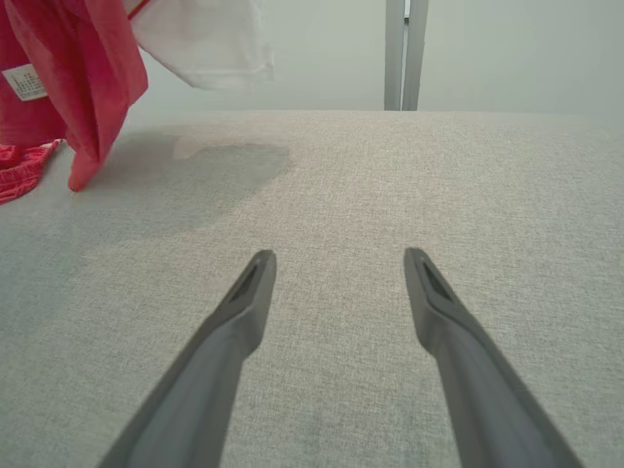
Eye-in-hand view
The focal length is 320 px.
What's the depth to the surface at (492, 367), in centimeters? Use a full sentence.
The distance between the lens and the surface at (492, 367) is 6.7 cm.
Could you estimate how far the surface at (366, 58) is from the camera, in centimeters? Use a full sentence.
Relative to the camera, the surface at (366, 58) sits at a depth of 66.2 cm.
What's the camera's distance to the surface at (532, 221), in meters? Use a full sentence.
The surface at (532, 221) is at a depth of 0.241 m.
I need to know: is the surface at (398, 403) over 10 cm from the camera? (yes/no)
yes
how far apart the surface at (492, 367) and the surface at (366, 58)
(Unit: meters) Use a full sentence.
The Euclidean distance from the surface at (492, 367) to the surface at (366, 58) measures 0.719 m.
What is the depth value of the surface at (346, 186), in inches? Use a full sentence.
Along the camera's viewing axis, the surface at (346, 186) is 11.7 in out.
